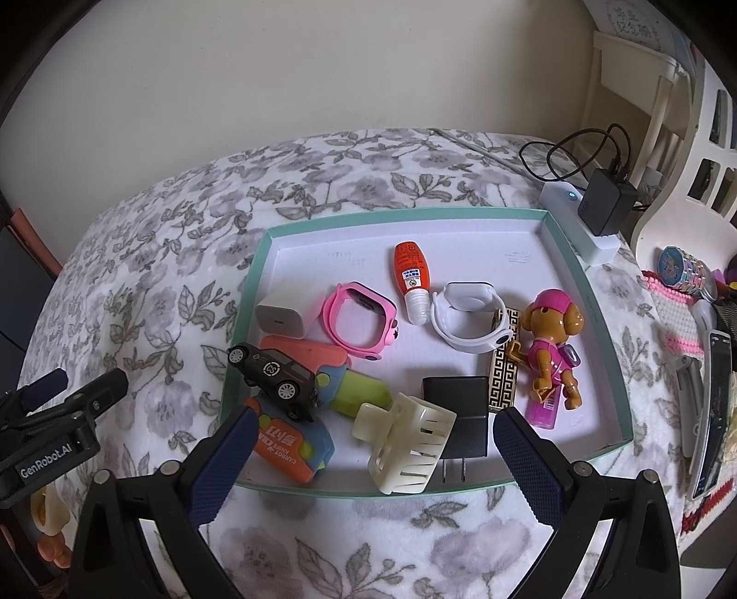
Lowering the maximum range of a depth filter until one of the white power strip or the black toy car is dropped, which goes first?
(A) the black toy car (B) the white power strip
B

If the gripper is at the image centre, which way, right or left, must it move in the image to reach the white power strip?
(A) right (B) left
A

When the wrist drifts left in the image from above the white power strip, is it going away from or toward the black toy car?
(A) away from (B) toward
B

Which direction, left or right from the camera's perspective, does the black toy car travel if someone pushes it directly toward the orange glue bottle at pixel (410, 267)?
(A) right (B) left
A

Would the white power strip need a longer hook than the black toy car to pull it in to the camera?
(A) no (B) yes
B

